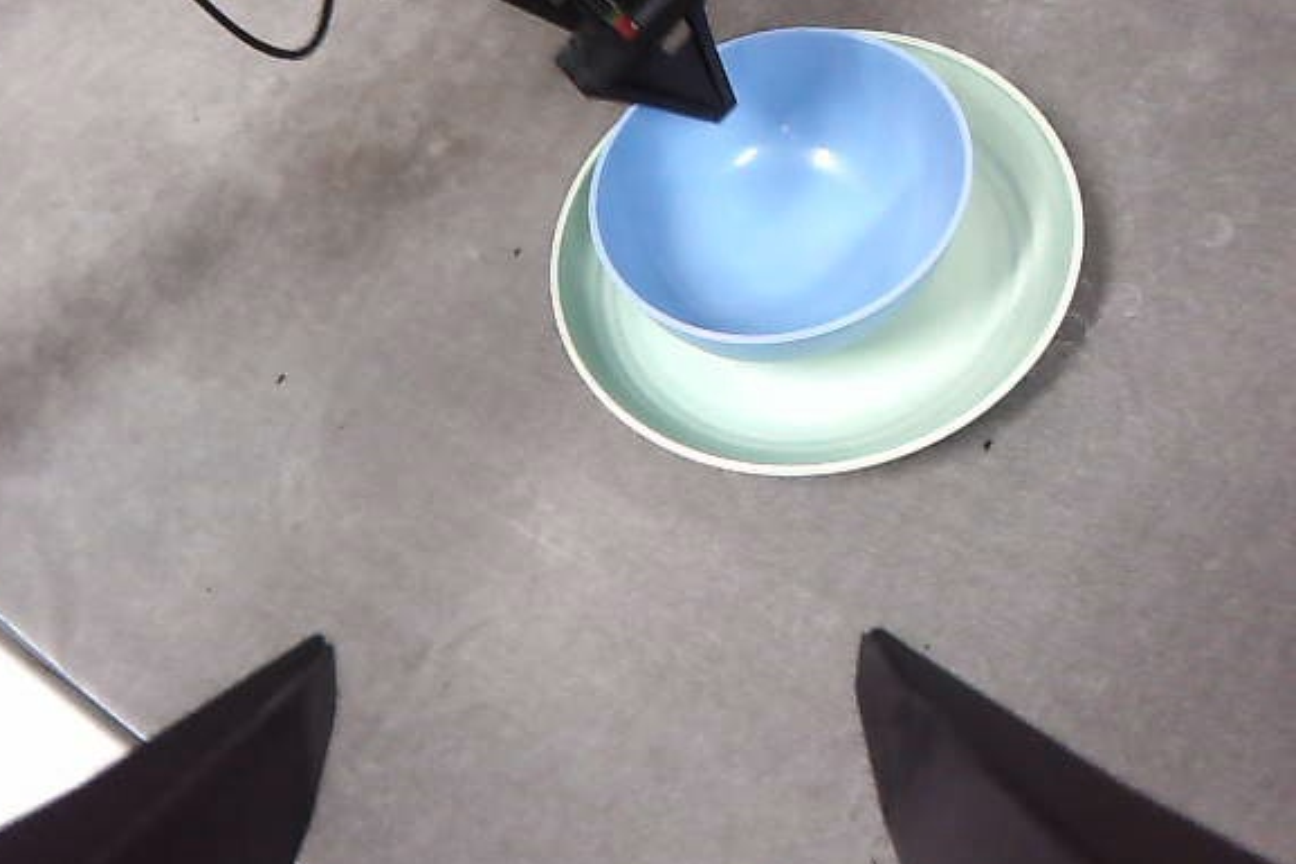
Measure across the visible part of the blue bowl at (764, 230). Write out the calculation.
Actual span ≈ 13.4 cm
Opposite edges: (637, 299), (936, 76)
Span in pixels = √((936 - 637)² + (299 - 76)²) = 373 px
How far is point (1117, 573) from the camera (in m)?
0.338
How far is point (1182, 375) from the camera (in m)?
0.360
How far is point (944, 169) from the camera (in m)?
0.372
